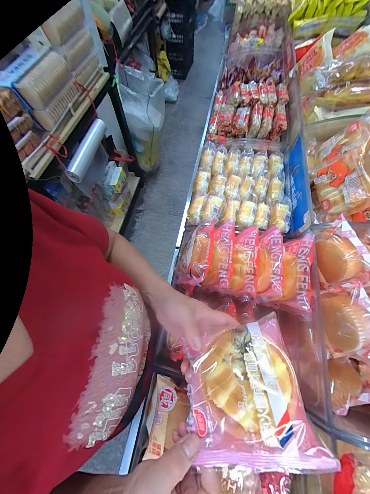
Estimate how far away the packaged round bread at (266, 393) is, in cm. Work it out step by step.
Opposite edges: (270, 312), (270, 471)
Real size ≈ 18.9 cm
Size in the image = 471 − 312 = 159 px
Focal length ≈ 180 px
Depth = focal length × real size ÷ size in the image = 180 × 18.9 ÷ 159 = 21.4 cm
